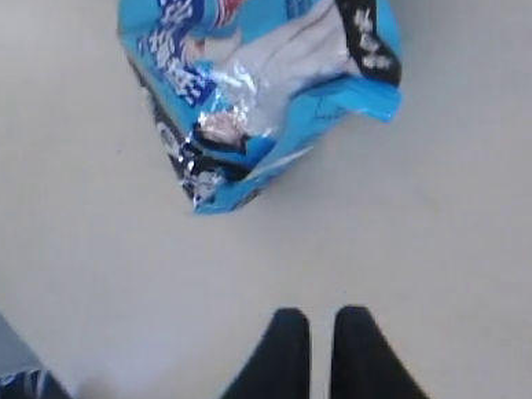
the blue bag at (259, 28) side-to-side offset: 1.7 centimetres left.
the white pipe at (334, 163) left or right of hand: White pipe not found.
